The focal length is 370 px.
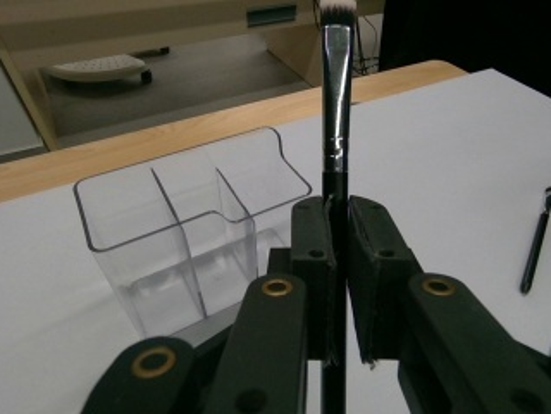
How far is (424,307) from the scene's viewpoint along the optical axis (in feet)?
0.206

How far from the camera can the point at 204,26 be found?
135.0 cm

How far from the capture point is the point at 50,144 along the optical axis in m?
1.337

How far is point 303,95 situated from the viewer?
536mm

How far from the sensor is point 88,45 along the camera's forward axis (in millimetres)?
1225

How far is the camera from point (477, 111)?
477 mm

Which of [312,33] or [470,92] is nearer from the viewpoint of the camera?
[470,92]

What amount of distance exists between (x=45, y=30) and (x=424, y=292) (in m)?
1.403

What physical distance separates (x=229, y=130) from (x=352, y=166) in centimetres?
16.8

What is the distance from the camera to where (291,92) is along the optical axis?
1.740 m

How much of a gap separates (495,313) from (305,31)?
1671mm

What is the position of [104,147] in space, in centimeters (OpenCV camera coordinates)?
(-19.7, -6.9, 44.2)

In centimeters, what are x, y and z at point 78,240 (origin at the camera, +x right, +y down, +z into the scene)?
(-16.3, 2.8, 31.7)

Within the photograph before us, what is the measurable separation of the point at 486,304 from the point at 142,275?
0.242 m

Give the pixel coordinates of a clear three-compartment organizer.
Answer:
(181, 225)

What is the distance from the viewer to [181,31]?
1328mm

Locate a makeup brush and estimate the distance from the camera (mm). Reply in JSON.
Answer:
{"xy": [333, 104], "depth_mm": 86}

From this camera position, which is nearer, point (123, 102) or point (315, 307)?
point (315, 307)

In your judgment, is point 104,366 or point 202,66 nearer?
point 104,366
